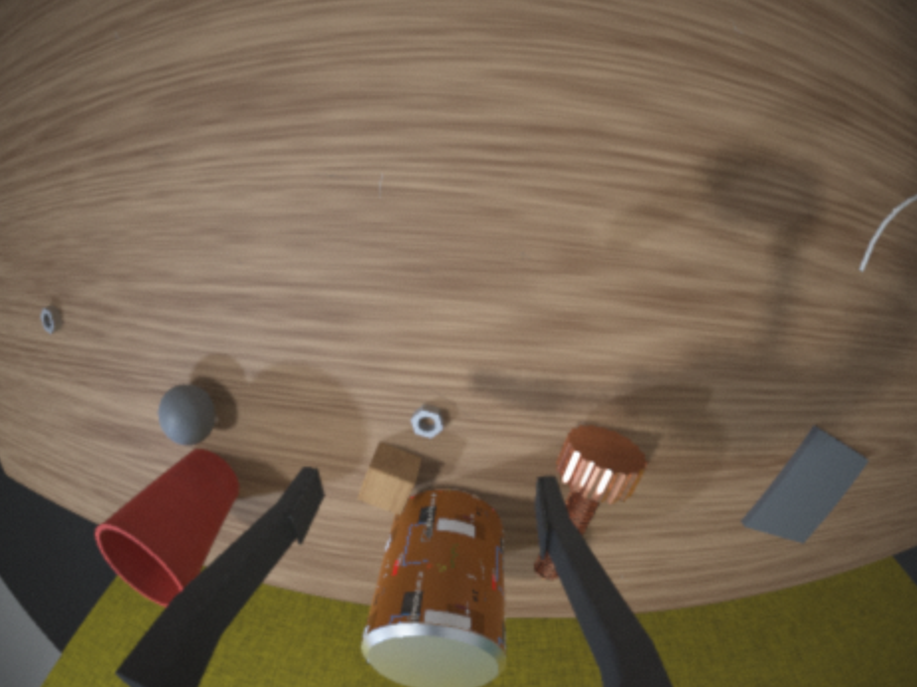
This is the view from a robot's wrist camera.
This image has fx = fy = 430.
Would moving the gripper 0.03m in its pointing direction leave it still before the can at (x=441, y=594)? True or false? false
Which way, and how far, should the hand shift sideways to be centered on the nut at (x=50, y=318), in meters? I need to move sideways to line up with the nut at (x=50, y=318), and the move is 0.325m left.
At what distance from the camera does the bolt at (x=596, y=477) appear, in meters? The camera sees the bolt at (x=596, y=477) at a depth of 0.207m.
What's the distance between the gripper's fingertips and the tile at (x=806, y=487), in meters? Straight-line range from the fingertips to the tile at (x=806, y=487): 0.307m.
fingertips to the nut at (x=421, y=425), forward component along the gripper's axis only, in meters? The along-axis distance from the fingertips to the nut at (x=421, y=425) works out to 0.098m.
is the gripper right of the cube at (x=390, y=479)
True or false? true
